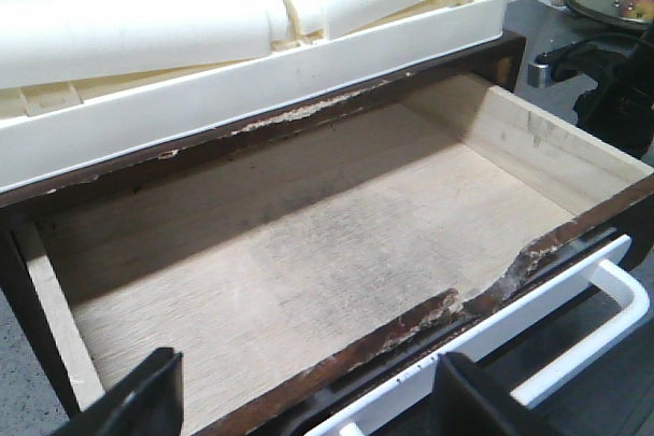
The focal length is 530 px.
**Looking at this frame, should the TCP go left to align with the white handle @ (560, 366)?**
No

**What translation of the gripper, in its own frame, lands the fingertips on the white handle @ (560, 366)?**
Right 10.5 centimetres; down 5.5 centimetres; forward 8.9 centimetres

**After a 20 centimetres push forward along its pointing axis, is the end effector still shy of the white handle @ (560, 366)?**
No

